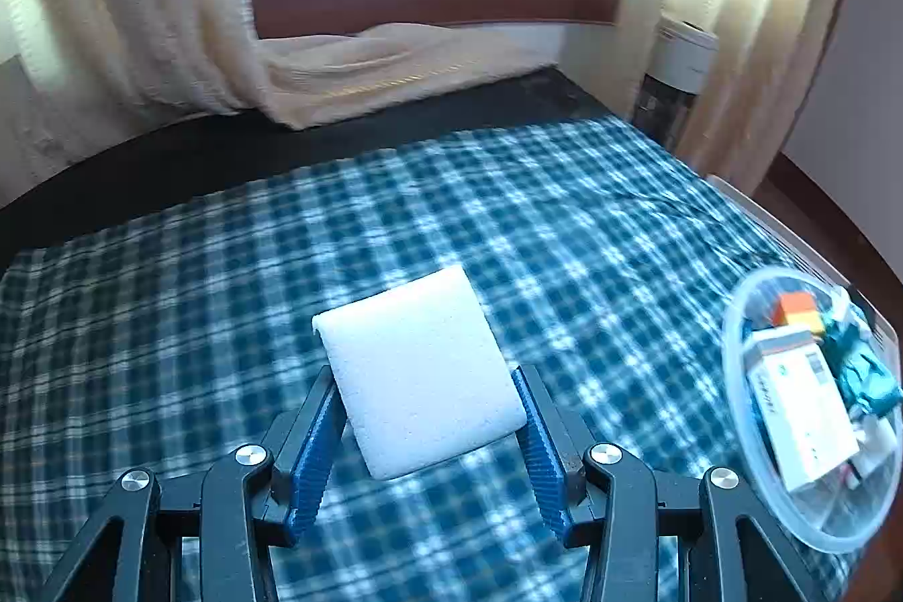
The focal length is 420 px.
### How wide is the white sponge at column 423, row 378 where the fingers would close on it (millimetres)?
Roughly 43 mm.

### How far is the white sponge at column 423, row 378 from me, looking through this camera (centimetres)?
Roughly 10.4 cm.

